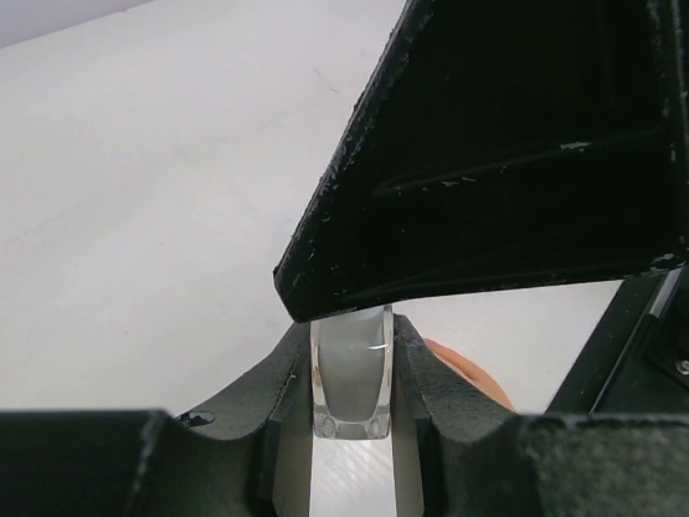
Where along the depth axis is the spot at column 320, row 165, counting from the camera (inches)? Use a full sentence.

The camera is separated from the spot at column 320, row 165 by 21.7 in.

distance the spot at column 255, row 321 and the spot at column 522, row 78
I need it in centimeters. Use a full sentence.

The distance separating the spot at column 255, row 321 and the spot at column 522, row 78 is roughly 37.2 cm.

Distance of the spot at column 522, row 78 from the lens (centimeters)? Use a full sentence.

The camera is separated from the spot at column 522, row 78 by 8.1 cm.

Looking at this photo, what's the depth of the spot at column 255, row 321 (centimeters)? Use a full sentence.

Looking through the camera, the spot at column 255, row 321 is about 42.7 cm away.

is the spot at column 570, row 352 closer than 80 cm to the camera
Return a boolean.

True

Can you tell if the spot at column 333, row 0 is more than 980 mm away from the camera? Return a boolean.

False

